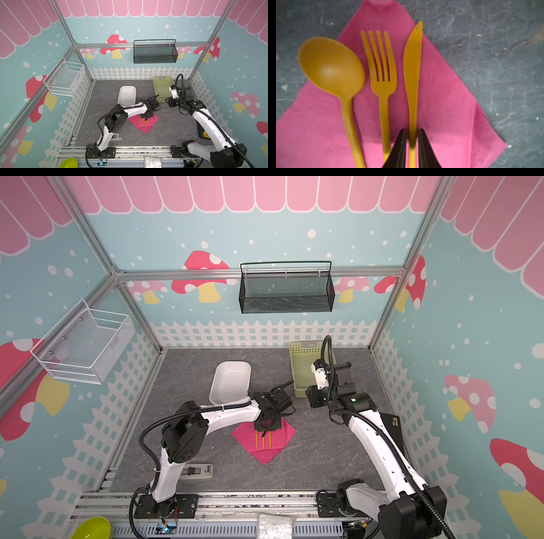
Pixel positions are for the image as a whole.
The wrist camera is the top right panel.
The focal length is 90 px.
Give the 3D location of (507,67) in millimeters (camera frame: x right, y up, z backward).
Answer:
(91, 12, -88)

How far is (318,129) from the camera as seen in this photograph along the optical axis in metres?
0.091

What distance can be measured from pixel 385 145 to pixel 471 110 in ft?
0.297

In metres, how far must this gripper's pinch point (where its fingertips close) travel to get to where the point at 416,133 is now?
0.006

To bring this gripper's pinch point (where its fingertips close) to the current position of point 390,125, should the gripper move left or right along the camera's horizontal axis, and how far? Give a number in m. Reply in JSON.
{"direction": "left", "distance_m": 0.020}

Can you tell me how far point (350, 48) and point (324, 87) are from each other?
36 millimetres

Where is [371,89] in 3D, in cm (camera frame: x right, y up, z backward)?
(-3.4, -0.6, -8.1)

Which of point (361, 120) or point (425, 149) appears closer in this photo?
point (425, 149)

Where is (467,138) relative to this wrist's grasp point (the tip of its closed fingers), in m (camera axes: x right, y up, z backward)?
(0.059, -0.006, -0.005)

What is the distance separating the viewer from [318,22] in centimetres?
7.3

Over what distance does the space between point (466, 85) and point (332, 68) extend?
11.3 centimetres

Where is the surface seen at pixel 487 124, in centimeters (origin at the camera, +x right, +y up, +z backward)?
(7.1, -3.8, -8.8)

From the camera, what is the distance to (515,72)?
3.52 inches

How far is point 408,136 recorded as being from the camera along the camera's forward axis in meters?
0.096

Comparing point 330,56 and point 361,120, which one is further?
point 361,120

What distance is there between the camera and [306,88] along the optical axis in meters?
0.081

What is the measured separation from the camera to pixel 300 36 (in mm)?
75

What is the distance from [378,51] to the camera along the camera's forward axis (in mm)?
76

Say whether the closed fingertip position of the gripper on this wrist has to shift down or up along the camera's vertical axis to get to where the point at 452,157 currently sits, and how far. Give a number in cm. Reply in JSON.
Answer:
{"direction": "down", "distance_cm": 2.7}

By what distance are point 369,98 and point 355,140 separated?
41 mm

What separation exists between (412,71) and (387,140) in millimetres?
66

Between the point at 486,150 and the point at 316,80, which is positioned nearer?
the point at 316,80

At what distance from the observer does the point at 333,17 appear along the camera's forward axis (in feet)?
0.239

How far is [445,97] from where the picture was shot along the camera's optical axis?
3.46 inches
